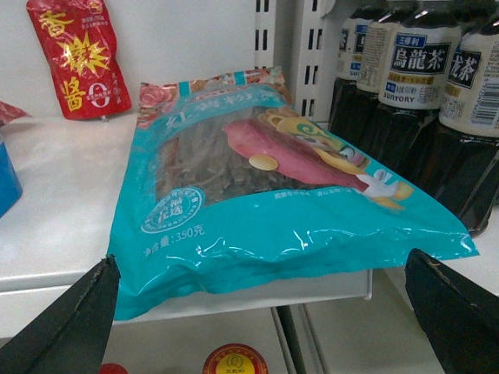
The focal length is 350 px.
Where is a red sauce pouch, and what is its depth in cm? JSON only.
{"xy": [78, 55], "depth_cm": 43.8}
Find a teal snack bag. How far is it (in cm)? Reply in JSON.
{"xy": [273, 195], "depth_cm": 21.2}
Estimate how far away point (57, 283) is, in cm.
21.9
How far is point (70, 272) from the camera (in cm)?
21.5
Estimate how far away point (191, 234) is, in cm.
19.5
